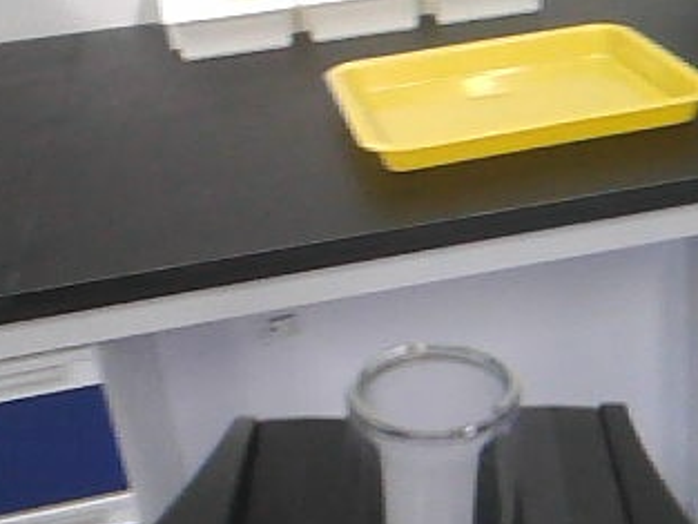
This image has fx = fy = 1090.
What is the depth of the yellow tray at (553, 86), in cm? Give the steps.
Real size ≈ 33.1 cm
Edge pixels: (347, 121), (686, 64)
Apparent size = √((686 - 347)² + (121 - 64)²) = 344 px
Depth = focal length · real size / apparent size = 1090 · 33.1 / 344 = 104.9 cm
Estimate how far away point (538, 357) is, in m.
1.38
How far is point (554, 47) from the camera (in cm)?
118.7
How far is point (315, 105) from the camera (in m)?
1.14
